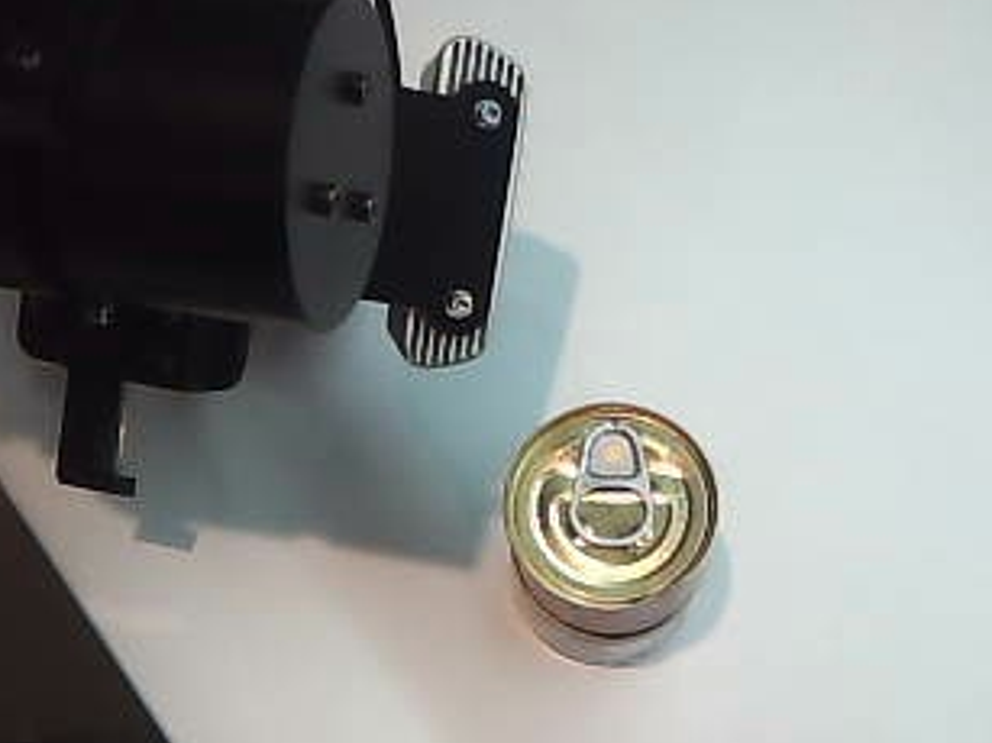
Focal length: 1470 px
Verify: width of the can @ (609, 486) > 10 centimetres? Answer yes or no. no
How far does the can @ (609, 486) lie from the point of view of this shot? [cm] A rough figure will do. I'd say 37 centimetres.
